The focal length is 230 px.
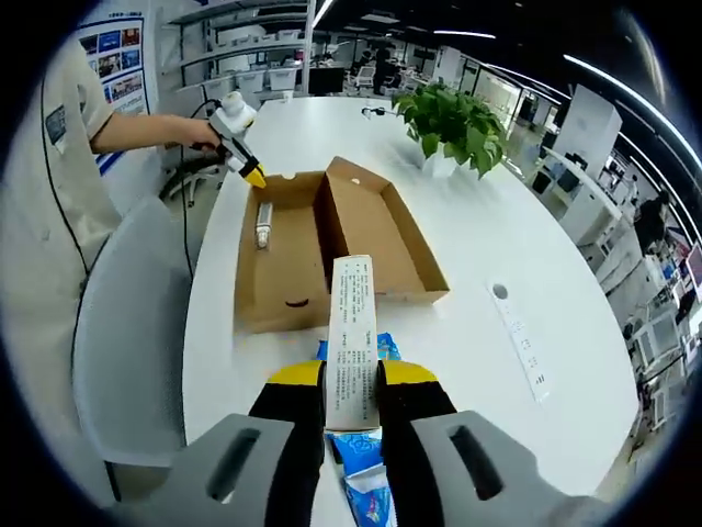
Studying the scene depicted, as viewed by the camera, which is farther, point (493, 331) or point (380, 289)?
point (493, 331)

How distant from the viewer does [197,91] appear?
1.304 metres

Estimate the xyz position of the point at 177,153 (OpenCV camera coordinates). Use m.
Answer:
(-1.526, -0.927, 1.427)

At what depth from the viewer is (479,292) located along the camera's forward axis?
402mm

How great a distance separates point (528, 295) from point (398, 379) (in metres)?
0.491

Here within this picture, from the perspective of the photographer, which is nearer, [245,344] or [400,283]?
[245,344]

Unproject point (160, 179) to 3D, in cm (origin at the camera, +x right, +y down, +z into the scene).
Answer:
(-183.7, -76.7, 155.1)

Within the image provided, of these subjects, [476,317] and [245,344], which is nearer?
[245,344]

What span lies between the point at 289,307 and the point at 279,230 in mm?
227

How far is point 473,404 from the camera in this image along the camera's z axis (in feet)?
0.872

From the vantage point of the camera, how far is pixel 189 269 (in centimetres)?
37.1

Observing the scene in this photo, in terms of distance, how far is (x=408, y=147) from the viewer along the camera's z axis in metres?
0.807

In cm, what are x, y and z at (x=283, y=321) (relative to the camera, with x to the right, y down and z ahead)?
(-9.2, 8.3, 29.4)

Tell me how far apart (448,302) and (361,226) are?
20.4 cm

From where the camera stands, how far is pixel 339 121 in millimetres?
950

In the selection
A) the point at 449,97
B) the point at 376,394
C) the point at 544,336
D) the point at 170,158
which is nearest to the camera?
the point at 376,394

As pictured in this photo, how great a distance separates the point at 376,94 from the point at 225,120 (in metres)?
5.510

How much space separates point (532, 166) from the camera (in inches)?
117.14

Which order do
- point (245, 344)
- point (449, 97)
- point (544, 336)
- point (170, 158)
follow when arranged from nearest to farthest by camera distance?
point (245, 344)
point (544, 336)
point (449, 97)
point (170, 158)

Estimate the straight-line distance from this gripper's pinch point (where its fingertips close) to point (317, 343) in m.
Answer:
0.210

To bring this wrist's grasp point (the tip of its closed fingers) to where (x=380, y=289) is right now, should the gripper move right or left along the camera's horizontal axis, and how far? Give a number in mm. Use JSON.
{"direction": "right", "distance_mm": 27}

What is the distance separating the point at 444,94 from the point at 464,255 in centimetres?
41.3

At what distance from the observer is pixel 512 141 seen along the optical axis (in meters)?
3.675

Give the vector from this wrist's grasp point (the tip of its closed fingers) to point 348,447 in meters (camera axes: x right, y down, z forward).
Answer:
(-0.016, 0.158, 0.071)

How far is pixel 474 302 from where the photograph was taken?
1.265 feet

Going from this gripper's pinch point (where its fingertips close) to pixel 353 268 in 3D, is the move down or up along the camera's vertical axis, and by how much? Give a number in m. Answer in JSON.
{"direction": "up", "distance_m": 0.050}

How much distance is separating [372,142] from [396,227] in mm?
512
